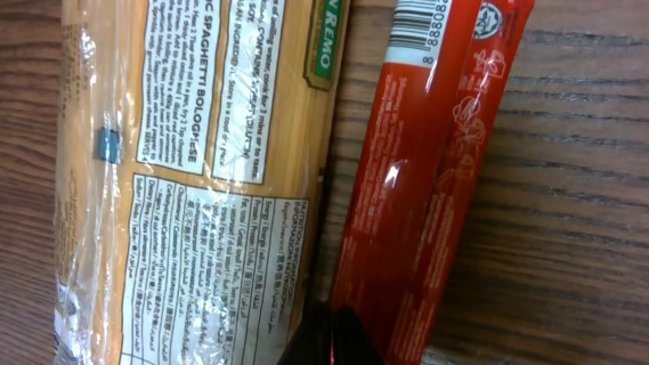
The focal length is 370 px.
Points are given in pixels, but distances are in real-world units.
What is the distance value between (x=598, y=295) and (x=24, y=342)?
217 millimetres

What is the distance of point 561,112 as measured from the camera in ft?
0.280

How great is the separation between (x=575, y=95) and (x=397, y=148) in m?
0.043

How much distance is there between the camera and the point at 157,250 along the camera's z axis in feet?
0.289

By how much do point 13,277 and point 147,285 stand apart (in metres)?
0.122

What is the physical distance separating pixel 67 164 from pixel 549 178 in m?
0.125

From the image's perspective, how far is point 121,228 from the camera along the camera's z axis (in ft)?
0.300

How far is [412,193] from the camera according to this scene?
0.088 m

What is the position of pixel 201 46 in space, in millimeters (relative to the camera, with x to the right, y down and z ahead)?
(-27, -30, 82)

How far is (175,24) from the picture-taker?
83mm

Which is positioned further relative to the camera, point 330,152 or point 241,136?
point 330,152

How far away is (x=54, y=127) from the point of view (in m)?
0.150

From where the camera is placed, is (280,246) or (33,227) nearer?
(280,246)

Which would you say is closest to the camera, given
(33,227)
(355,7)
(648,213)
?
(648,213)

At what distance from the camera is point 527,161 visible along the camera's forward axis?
0.290ft

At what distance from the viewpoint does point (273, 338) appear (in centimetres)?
9.2

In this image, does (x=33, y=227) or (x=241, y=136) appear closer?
(x=241, y=136)

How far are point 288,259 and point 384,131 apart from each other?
4.0cm

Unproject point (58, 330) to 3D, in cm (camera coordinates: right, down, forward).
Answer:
(-7.7, 4.3, 10.8)

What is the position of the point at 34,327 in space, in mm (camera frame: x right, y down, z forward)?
(-125, 63, 162)

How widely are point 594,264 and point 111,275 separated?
0.386 feet

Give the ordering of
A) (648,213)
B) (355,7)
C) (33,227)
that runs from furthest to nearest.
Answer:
(33,227) → (355,7) → (648,213)

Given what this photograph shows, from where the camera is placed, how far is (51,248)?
0.155 meters
